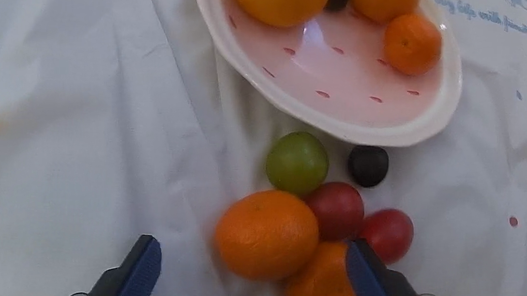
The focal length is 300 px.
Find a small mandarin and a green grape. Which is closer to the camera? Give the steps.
Small mandarin: at (413, 44), depth ≈ 16.3 cm
Green grape: at (296, 161), depth ≈ 14.2 cm
Compare the depths: 14.2 < 16.3
Closer: green grape
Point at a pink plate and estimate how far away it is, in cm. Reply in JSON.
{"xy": [347, 80], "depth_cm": 18.3}
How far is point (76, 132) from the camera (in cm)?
12.3
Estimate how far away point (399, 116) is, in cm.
17.3
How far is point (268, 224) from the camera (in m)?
0.122
